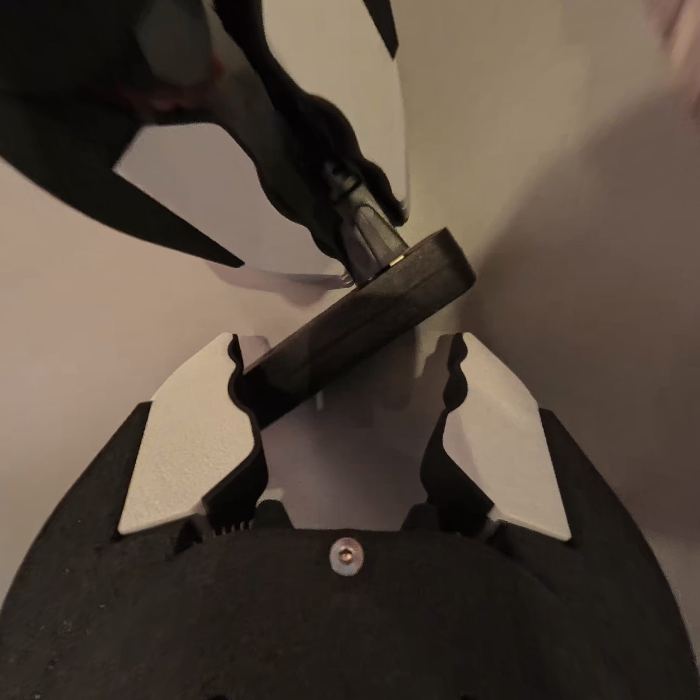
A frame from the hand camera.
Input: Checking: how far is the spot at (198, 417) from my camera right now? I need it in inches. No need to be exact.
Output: 3 in
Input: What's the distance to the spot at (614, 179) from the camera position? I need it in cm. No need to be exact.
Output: 13 cm
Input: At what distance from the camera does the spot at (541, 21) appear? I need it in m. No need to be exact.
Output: 0.12 m
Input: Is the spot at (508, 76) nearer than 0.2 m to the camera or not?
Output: Yes
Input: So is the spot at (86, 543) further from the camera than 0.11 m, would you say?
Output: No
